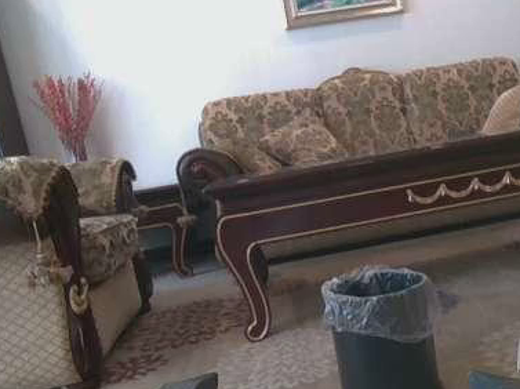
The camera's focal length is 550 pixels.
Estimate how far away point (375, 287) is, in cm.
126.4
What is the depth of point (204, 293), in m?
2.510
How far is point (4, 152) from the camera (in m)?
3.063
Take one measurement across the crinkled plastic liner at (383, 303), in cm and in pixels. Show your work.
Physical size ≈ 23.6 cm
Edge pixels: (325, 299), (437, 308)
Size in the image = sqrt((437 - 325)^2 + (308 - 299)^2) = 112 px
